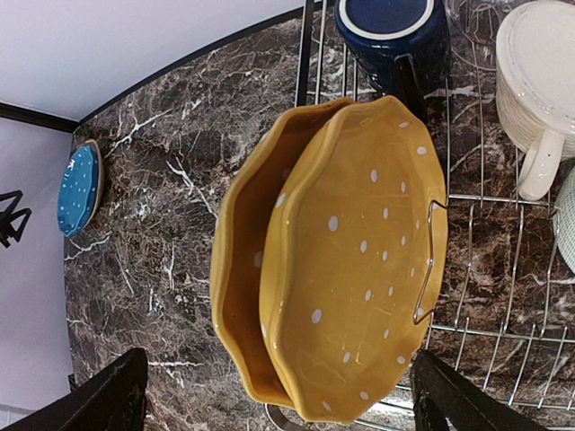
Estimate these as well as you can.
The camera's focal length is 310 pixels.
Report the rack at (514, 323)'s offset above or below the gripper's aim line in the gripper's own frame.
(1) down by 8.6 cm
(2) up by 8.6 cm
1
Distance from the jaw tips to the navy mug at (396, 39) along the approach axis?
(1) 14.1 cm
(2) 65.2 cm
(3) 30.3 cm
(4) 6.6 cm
1
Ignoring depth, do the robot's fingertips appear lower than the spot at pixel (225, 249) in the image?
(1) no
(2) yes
2
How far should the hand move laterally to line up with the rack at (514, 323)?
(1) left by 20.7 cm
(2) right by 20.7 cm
2
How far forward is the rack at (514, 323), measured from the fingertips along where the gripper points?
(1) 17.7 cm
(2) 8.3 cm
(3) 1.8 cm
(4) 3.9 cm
2
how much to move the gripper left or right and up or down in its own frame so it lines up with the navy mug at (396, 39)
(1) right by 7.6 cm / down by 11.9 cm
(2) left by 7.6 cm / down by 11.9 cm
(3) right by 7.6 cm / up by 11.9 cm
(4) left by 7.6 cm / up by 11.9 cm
3
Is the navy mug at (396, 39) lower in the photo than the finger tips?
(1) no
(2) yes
1
